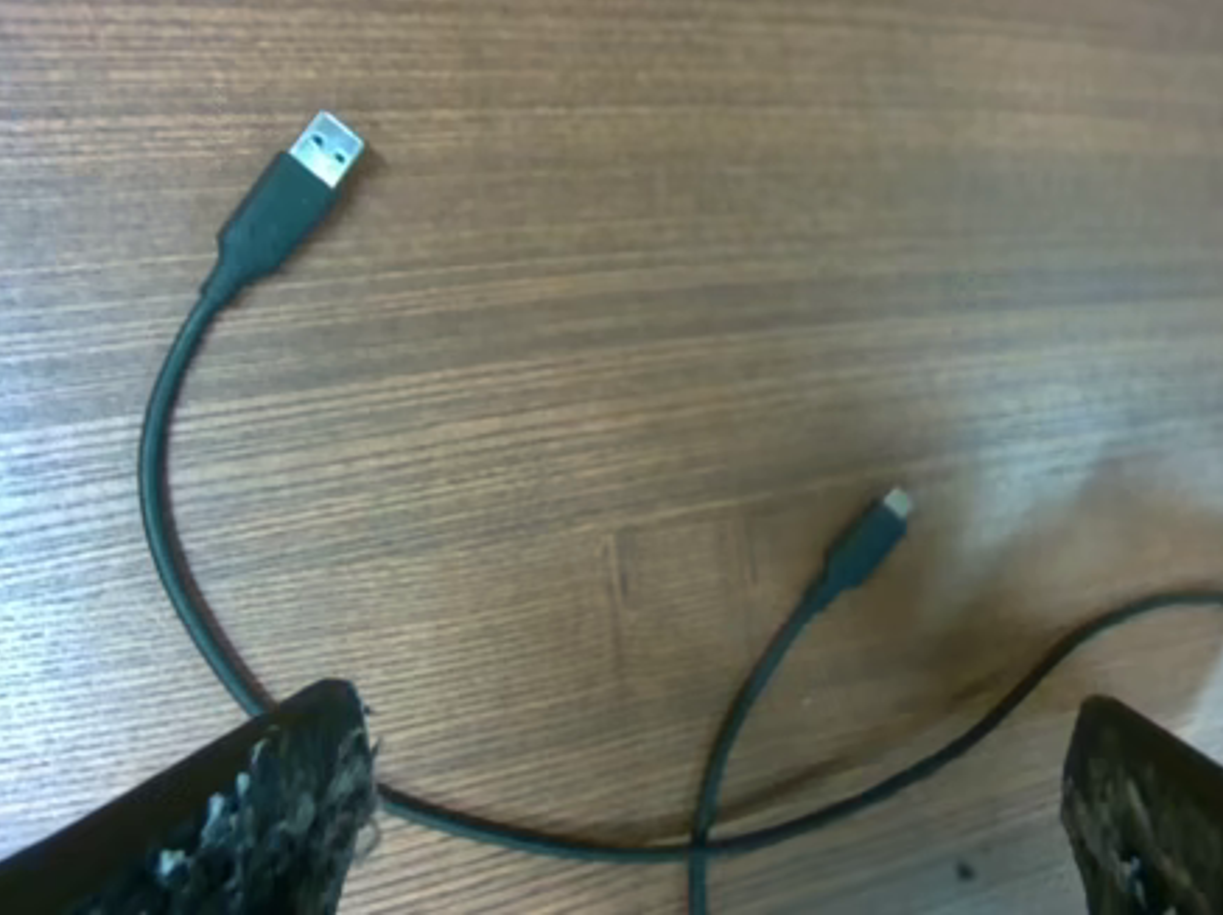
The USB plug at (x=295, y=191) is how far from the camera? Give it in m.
Approximately 0.204 m.
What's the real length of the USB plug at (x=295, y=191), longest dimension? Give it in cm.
around 4.9 cm
